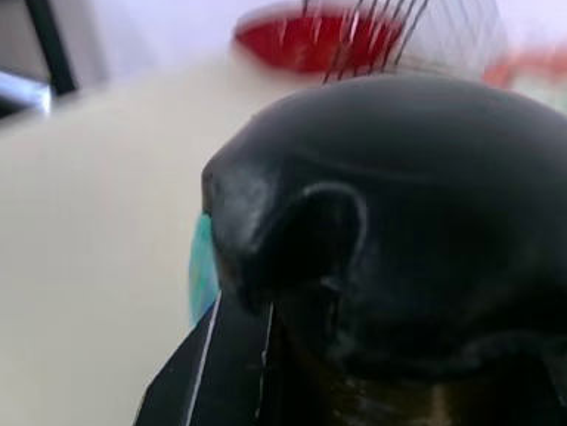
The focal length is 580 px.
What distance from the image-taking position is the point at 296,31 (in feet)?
2.648

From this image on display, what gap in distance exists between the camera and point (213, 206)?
0.062 m

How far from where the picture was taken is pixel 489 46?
72.9 cm

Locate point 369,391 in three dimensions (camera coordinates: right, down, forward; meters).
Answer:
(0.009, 0.019, 0.060)

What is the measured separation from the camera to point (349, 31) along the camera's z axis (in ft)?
2.549

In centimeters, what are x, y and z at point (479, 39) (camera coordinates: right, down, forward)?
(25.0, -22.2, 73.1)

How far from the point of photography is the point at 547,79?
0.543 m

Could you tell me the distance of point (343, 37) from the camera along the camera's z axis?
0.783 meters

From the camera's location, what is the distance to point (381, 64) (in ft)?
2.298

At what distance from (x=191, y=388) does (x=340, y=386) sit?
0.016 meters

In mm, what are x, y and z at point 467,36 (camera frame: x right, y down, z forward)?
(238, -228, 742)

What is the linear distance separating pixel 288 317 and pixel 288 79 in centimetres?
69.9

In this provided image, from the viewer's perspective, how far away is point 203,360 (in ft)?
0.219

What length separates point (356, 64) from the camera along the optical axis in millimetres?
700

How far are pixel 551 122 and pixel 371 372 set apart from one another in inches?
1.37
